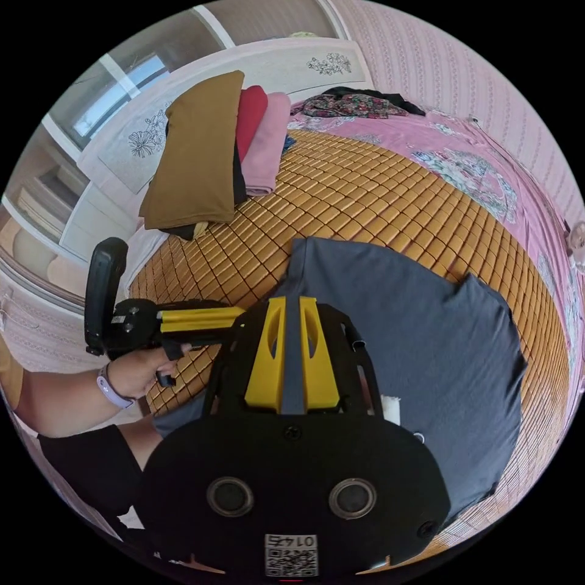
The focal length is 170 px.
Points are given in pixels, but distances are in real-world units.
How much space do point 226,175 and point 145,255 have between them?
349mm

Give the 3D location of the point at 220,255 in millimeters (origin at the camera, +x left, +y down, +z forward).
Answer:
(135, -79, 292)

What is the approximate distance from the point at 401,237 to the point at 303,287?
6.52 inches

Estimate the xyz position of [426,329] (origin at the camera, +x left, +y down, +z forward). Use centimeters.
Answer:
(-15.7, 3.8, 16.5)

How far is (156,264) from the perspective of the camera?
362mm

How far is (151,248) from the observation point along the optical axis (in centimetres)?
36.2

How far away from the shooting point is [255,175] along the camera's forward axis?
265 millimetres

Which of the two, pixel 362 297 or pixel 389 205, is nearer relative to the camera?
pixel 362 297

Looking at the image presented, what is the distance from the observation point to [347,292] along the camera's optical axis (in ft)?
0.676

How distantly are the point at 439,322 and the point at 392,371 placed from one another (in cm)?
8.5

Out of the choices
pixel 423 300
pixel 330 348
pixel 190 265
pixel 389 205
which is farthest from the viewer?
pixel 190 265

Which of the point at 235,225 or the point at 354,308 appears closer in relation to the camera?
the point at 354,308

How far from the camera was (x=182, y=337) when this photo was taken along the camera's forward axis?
153 mm

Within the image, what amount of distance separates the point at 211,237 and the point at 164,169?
17.1cm

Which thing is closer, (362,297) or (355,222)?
(362,297)

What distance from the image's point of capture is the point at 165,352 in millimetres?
148

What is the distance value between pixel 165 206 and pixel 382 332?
1.302ft

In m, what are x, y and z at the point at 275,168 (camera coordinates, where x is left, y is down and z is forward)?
(0.037, -0.258, 0.283)

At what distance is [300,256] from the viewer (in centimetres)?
24.1

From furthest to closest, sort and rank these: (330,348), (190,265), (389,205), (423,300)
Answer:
(190,265) → (389,205) → (423,300) → (330,348)

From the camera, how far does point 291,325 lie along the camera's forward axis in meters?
0.214

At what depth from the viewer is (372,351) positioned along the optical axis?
0.580 ft

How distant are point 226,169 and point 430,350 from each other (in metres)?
0.379
